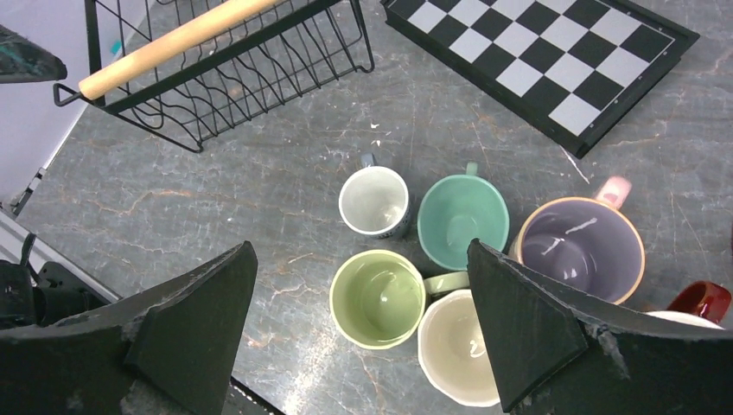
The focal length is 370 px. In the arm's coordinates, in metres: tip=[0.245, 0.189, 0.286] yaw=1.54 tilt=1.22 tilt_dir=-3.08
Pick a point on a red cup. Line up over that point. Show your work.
Red cup: at (704, 298)
Where the gripper would land: (419, 294)
Offset right in the image ~ 0.218 m
Offset up in the image ~ -0.007 m
Image right, in the arm's axes = (cos(yaw), sin(yaw)) = (cos(1.54), sin(1.54)) = (0.031, 1.000)
Image up, in the arm's axes = (-sin(yaw), cos(yaw)) = (-1.000, 0.031)
Move = offset right * image right + offset up * image up = 0.218 * (0.031, 1.000) + (-0.007) * (-1.000, 0.031) = (0.014, 0.218) m
New position = tip + move = (0.245, 0.189) + (0.014, 0.218) = (0.259, 0.407) m
Distance to move = sqrt(0.014**2 + 0.218**2) = 0.218 m
Lined up already (within 0.02 m)? 0.218 >= 0.02, so no
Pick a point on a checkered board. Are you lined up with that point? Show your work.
Checkered board: at (553, 60)
Where the gripper would land: (419, 294)
Offset right in the image ~ 0.153 m
Offset up in the image ~ 0.249 m
Image right, in the arm's axes = (cos(yaw), sin(yaw)) = (cos(1.54), sin(1.54)) = (0.031, 1.000)
Image up, in the arm's axes = (-sin(yaw), cos(yaw)) = (-1.000, 0.031)
Move = offset right * image right + offset up * image up = 0.153 * (0.031, 1.000) + 0.249 * (-1.000, 0.031) = (-0.244, 0.161) m
New position = tip + move = (0.245, 0.189) + (-0.244, 0.161) = (0.001, 0.350) m
Distance to move = sqrt((-0.244)**2 + 0.161**2) = 0.292 m
Lined up (within 0.02 m)? 0.292 >= 0.02, so no
